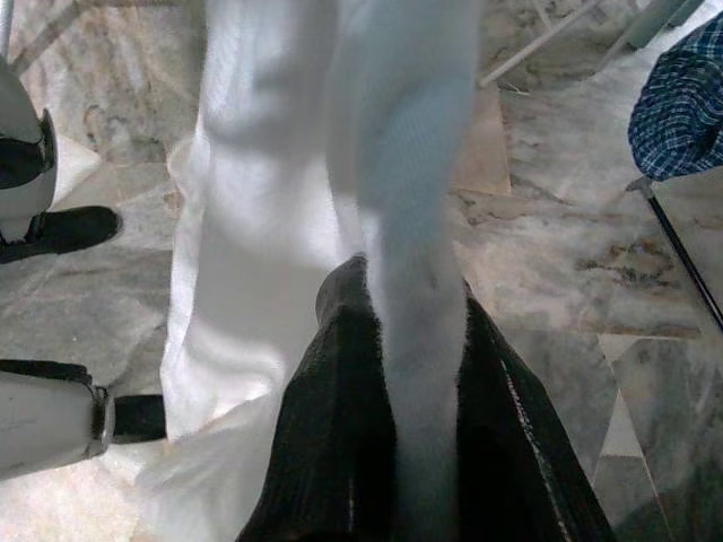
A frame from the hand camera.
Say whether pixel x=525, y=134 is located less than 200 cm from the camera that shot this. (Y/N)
Y
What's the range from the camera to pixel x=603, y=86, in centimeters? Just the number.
115.7
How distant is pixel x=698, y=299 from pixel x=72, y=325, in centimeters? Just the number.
124.4
